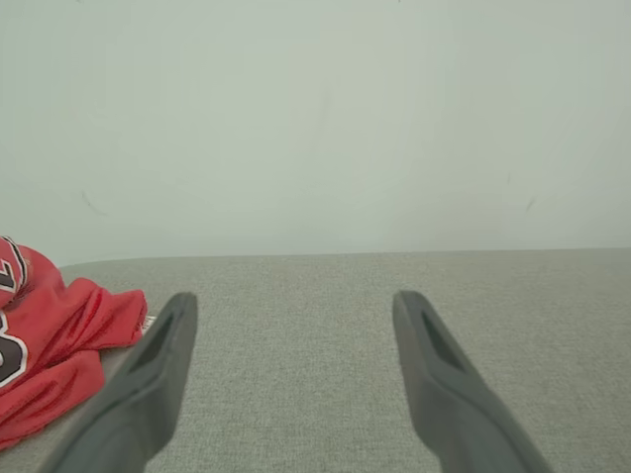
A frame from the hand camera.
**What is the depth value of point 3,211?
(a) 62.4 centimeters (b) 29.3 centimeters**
(a)

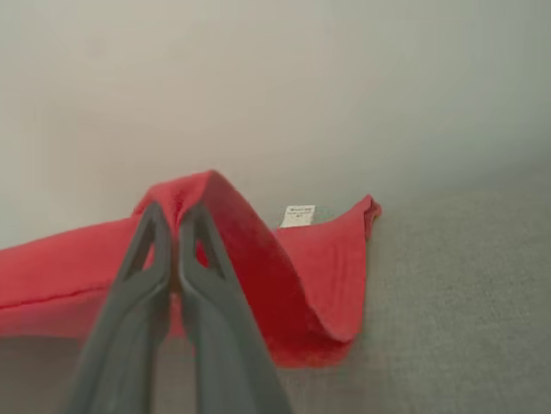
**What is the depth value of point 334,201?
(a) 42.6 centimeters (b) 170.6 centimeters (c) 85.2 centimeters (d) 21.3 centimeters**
(a)

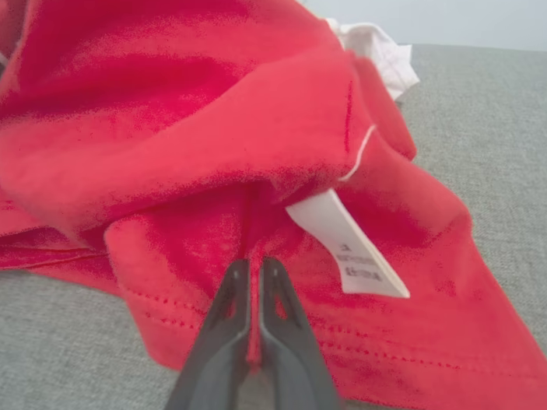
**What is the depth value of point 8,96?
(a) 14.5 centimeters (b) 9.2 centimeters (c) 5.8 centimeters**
(a)

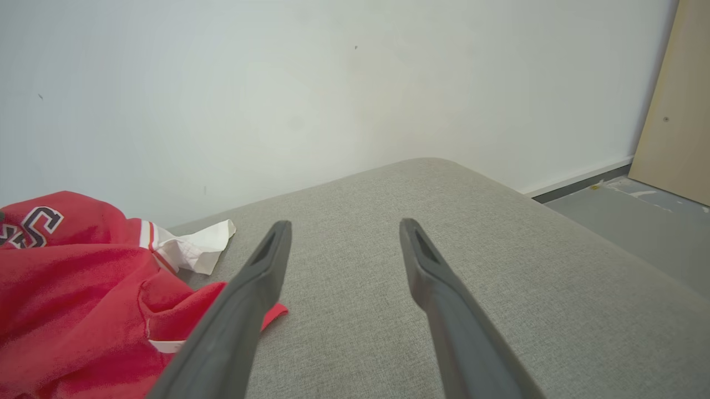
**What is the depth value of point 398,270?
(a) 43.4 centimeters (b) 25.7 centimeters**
(b)

